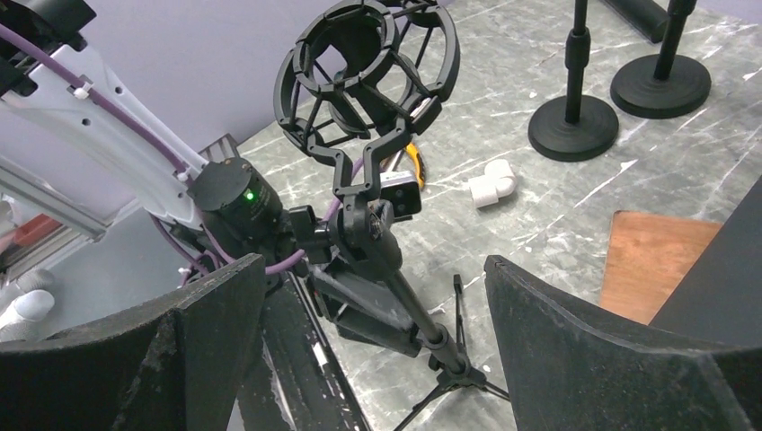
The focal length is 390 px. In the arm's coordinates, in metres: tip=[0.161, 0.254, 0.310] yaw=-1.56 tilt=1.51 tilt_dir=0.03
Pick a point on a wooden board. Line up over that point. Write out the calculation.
Wooden board: at (657, 242)
Where the gripper would land: (481, 405)
Offset right in the image ≈ 0.199 m
Offset up in the image ≈ 0.137 m
Image right, in the arm's axes = (cos(yaw), sin(yaw)) = (cos(-1.56), sin(-1.56)) = (0.011, -1.000)
Image up, in the arm's axes = (-sin(yaw), cos(yaw)) = (1.000, 0.011)
Move = offset right × image right + offset up × image up = 0.199 × (0.011, -1.000) + 0.137 × (1.000, 0.011) = (0.139, -0.197) m
Target = tip + move = (0.161, 0.254) + (0.139, -0.197) = (0.300, 0.057) m
Distance to move = √(0.139² + (-0.197)²) = 0.241 m
Lined up already (within 0.02 m)? 0.241 ≥ 0.02, so no
